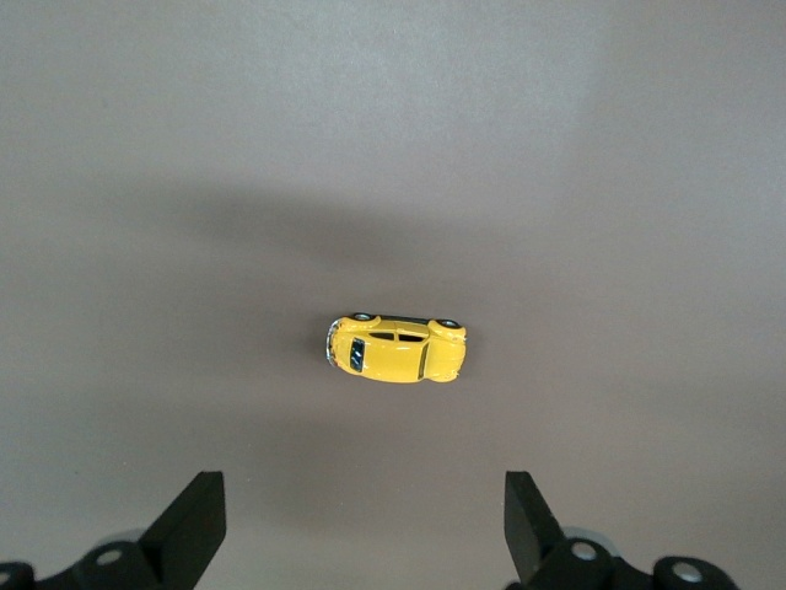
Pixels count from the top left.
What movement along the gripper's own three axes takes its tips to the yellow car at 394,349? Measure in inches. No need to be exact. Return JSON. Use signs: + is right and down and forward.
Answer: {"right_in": 0, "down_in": 0, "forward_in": 7}
